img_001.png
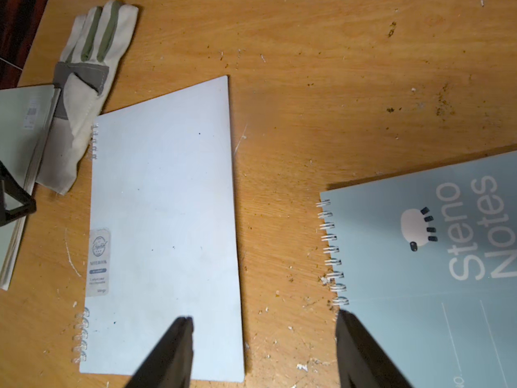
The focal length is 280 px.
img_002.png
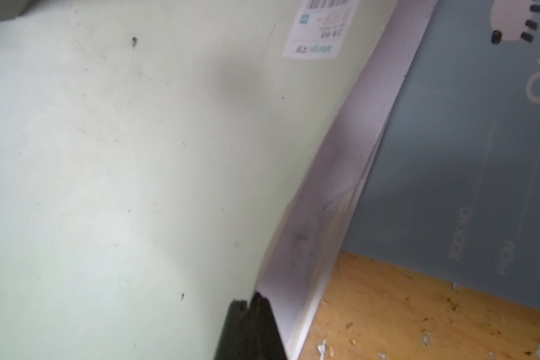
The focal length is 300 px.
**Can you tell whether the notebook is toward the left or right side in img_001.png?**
Right.

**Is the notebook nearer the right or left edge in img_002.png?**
Right.

